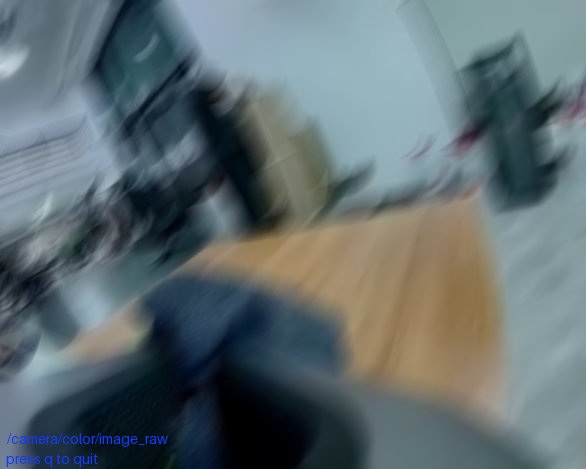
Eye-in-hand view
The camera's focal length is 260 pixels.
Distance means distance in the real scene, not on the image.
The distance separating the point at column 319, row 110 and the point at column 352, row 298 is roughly 2.64 meters.
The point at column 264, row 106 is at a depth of 2.10 meters.
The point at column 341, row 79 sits 2.45 meters from the camera.
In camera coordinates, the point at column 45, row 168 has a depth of 4.18 meters.
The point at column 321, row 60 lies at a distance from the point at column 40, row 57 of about 6.38 meters.
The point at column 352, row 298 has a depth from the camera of 0.48 meters.
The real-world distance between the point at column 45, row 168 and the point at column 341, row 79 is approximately 6.59 meters.
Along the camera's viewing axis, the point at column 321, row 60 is 2.42 meters out.
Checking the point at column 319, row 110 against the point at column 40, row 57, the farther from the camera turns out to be the point at column 40, row 57.
